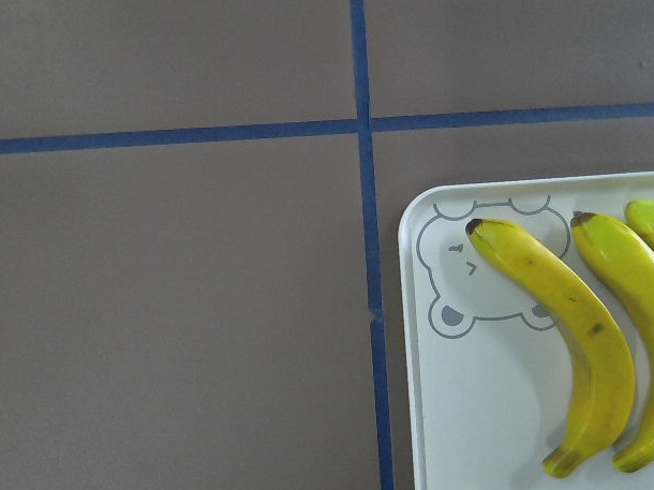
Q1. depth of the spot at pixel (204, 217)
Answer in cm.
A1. 35.1 centimetres

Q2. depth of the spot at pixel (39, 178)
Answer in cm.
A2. 34.4 centimetres

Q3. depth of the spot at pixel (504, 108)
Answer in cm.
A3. 35.9 centimetres

